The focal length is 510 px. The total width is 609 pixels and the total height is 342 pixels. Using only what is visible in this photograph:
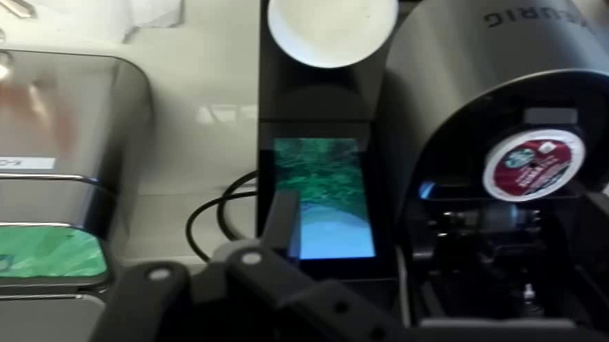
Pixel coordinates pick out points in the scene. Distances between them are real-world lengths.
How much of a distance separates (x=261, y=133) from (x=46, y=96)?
0.879 feet

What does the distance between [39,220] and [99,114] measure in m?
0.122

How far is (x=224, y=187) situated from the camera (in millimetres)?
712

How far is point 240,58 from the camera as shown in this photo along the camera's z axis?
21.73 inches

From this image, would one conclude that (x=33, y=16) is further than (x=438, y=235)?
Yes

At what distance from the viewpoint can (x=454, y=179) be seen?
27.2 centimetres

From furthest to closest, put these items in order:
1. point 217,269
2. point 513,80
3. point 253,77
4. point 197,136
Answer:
1. point 197,136
2. point 253,77
3. point 513,80
4. point 217,269

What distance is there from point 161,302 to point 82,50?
19.54 inches

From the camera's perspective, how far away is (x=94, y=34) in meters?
0.518

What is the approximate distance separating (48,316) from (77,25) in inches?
10.83

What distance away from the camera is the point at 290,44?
1.206 ft

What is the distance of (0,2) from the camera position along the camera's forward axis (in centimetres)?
48.9

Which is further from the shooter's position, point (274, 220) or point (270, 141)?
point (270, 141)

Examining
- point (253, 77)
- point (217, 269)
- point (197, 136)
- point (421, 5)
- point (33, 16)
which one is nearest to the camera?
point (217, 269)

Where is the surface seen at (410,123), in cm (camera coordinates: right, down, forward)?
(5.7, -2.6, 26.9)

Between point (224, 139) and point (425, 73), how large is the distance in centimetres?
41.3

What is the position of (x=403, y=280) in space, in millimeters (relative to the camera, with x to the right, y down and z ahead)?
(56, 62, 285)

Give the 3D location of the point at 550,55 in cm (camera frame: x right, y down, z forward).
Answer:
(11.2, -5.3, 22.3)

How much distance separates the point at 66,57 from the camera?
1.753 ft

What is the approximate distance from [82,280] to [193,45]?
25.4cm

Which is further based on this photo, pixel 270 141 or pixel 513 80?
pixel 270 141

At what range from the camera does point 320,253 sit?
0.290m

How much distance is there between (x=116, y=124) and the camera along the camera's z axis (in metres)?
0.501
